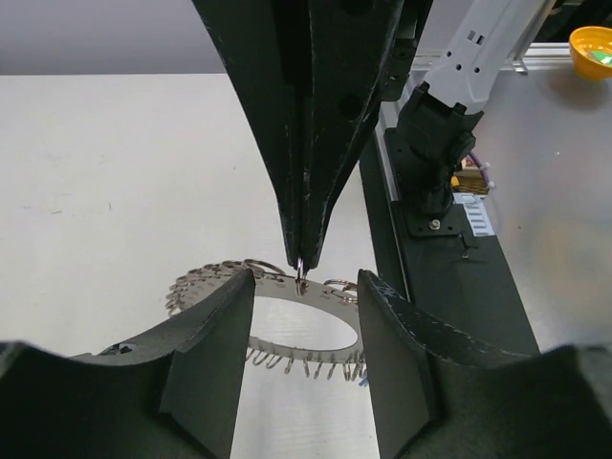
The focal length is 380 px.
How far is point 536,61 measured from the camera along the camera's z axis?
712 mm

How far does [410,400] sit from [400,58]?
122mm

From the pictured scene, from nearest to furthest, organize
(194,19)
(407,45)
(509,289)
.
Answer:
1. (407,45)
2. (509,289)
3. (194,19)

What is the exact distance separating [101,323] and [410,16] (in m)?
0.430

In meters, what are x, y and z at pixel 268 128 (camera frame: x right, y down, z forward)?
(-0.014, -0.037, 0.131)

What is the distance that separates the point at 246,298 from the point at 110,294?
1.222ft

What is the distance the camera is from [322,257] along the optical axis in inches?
18.71

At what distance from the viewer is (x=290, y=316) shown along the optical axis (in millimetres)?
431

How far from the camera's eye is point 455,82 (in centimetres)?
39.1

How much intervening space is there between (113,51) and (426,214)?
622 mm

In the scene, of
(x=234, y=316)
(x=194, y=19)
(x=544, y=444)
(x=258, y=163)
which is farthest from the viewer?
(x=194, y=19)

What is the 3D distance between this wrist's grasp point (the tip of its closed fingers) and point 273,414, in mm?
281

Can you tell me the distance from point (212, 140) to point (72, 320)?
31.1 cm

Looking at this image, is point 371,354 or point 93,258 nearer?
point 371,354

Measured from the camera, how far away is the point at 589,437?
32 mm

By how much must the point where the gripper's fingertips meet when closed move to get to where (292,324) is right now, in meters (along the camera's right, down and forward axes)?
(-0.016, 0.084, 0.277)

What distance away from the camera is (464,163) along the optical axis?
557 mm

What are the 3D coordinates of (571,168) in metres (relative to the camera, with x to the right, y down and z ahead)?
(0.405, -0.103, 0.570)

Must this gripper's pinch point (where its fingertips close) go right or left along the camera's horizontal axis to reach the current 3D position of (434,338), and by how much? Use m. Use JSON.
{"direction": "right", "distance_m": 0.029}

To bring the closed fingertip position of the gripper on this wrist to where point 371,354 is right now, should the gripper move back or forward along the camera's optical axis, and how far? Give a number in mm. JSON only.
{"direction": "back", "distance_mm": 33}

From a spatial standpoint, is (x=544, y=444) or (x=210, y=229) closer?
(x=544, y=444)

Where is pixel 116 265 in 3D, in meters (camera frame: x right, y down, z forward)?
(-0.235, 0.036, 0.456)

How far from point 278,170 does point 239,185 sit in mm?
399

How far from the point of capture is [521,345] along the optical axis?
1.376 ft

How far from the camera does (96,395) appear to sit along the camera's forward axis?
4.6 cm

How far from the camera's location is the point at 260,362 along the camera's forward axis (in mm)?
399

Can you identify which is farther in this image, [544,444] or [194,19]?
[194,19]
